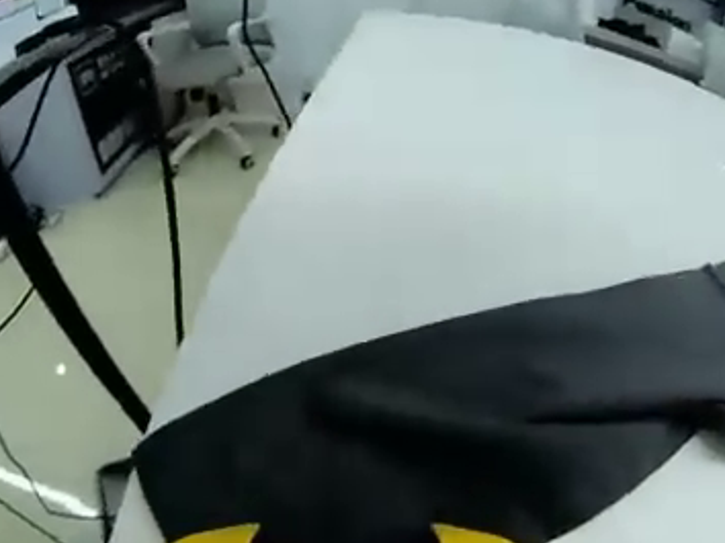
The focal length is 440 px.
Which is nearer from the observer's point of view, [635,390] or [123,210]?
[635,390]

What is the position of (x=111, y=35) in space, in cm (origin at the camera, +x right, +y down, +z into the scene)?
(-103.1, -106.2, 143.4)

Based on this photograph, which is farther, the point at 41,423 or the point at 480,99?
the point at 41,423

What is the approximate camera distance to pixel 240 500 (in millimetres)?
117

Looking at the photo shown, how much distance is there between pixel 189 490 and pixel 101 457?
101.7 centimetres

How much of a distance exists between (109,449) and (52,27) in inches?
41.14

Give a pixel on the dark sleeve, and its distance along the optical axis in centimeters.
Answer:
[478,425], 13.5 centimeters

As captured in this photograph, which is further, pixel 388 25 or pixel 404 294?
pixel 388 25

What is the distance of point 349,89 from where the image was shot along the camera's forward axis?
1.293 ft

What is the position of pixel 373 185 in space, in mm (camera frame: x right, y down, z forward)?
(7, -52, 258)

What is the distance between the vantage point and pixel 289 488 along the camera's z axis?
4.74 inches

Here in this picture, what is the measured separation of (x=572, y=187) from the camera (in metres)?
0.272

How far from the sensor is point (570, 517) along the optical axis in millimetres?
115

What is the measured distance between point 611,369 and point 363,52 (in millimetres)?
497

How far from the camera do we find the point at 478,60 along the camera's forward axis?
514 mm

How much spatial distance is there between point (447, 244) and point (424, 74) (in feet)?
1.003

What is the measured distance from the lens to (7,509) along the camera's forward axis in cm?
71.5

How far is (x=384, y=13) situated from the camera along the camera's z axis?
82.6cm

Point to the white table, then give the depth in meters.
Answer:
(478,158), 0.291 meters
